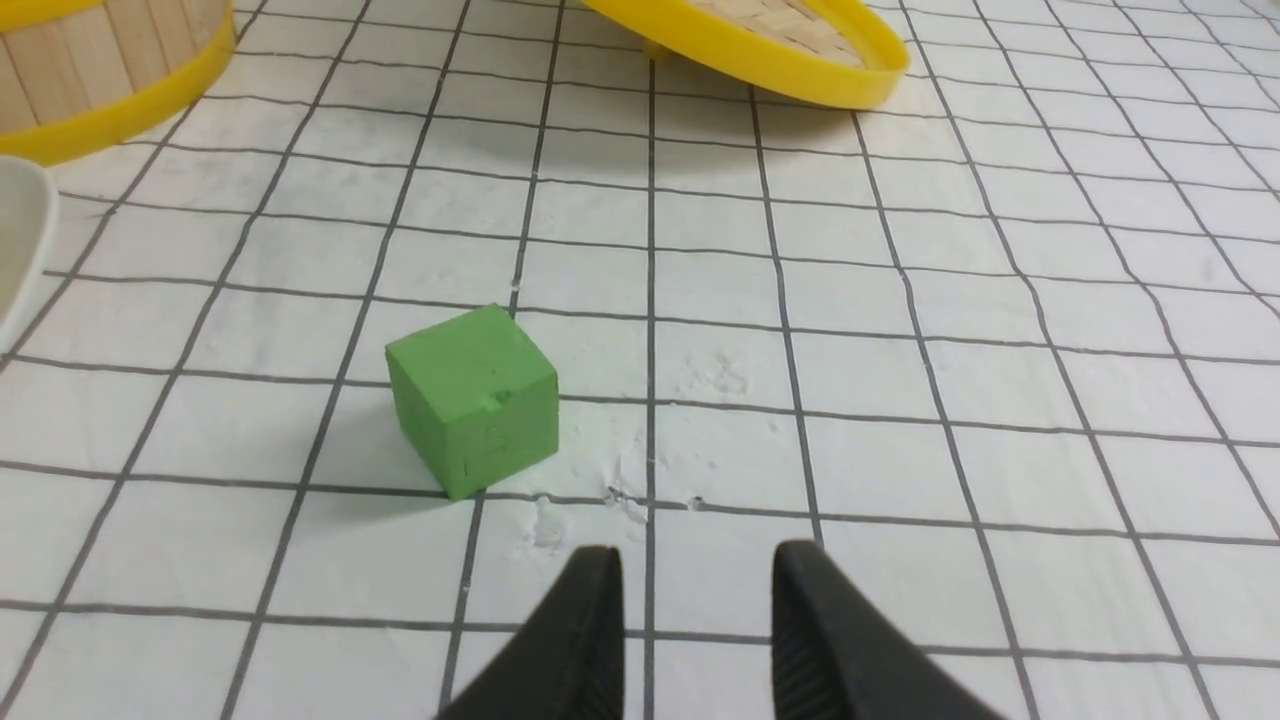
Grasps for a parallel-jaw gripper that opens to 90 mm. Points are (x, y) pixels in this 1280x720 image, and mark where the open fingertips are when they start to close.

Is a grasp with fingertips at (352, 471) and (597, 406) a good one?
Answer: Yes

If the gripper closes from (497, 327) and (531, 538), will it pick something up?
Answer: Yes

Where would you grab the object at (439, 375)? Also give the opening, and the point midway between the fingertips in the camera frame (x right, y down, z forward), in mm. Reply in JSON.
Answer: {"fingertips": [[361, 482], [565, 368]], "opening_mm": 70, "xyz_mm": [-54, 13, 261]}

